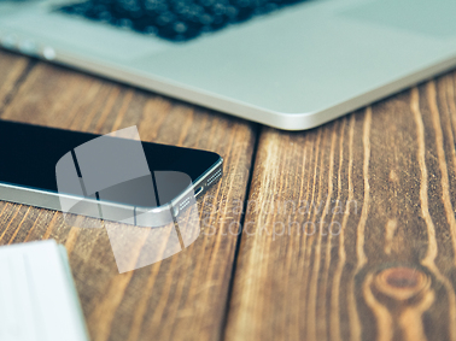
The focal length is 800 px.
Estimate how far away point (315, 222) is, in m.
0.320
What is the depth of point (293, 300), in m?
0.282
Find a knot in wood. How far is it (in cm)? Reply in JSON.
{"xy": [401, 282], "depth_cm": 28.8}
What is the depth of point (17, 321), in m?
0.263
